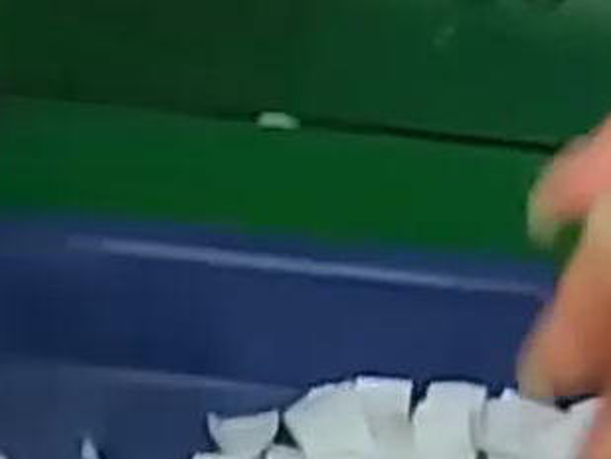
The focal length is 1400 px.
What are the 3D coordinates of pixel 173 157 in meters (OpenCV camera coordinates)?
(-0.048, -0.026, 0.512)

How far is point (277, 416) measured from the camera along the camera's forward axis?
0.361 m

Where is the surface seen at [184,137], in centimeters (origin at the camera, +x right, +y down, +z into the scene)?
(-4.4, -3.4, 51.6)

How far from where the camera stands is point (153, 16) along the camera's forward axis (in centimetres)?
51.7

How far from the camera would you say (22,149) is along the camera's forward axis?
0.493 meters

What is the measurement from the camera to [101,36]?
51.4 cm

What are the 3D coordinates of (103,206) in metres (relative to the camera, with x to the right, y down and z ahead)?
(-0.072, -0.008, 0.503)

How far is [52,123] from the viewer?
50.0 centimetres

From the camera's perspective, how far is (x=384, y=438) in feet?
1.173

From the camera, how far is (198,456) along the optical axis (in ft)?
1.165

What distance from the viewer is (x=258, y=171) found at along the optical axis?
517 millimetres

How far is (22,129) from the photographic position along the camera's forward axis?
495mm

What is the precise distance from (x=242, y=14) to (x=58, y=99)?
7.4 cm
